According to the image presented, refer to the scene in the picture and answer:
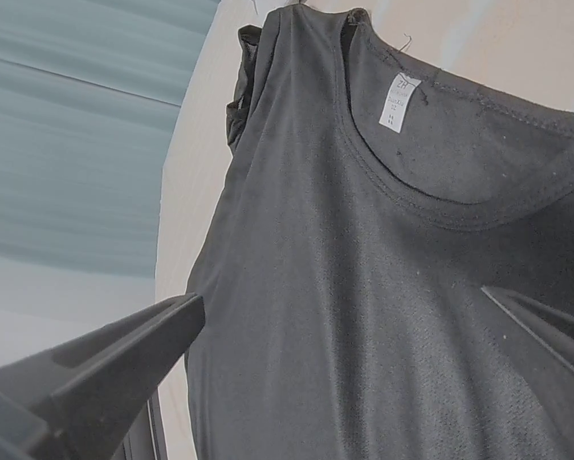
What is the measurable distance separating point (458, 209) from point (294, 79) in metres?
0.178

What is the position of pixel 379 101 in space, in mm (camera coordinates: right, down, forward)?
(54, -74, 156)

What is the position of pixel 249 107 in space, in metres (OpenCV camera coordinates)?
(-0.045, -0.134, 0.310)

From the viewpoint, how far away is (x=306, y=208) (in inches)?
7.90

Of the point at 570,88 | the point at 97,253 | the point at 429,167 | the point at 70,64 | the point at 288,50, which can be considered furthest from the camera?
the point at 97,253

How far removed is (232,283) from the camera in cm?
34.5

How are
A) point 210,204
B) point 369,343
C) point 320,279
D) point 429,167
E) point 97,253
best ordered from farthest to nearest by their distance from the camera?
point 97,253 → point 210,204 → point 320,279 → point 369,343 → point 429,167

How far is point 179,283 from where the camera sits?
717 mm

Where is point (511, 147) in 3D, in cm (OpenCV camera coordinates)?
(8.7, -2.8, 9.1)

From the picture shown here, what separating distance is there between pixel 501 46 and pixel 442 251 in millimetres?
96

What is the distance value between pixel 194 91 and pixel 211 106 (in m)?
0.516

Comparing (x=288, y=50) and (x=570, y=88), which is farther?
(x=288, y=50)

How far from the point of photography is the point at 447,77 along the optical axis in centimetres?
11.6

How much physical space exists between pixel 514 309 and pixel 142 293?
110.54 inches

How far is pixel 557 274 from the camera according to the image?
0.252 feet

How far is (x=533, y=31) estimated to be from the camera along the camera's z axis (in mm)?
76

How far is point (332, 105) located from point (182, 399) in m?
0.711

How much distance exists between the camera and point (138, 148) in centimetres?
166.2

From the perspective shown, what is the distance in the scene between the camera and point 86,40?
1118 mm

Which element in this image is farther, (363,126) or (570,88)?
(363,126)

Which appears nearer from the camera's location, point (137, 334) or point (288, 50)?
point (137, 334)

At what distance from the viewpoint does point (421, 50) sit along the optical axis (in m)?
0.131

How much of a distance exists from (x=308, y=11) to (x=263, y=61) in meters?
0.074
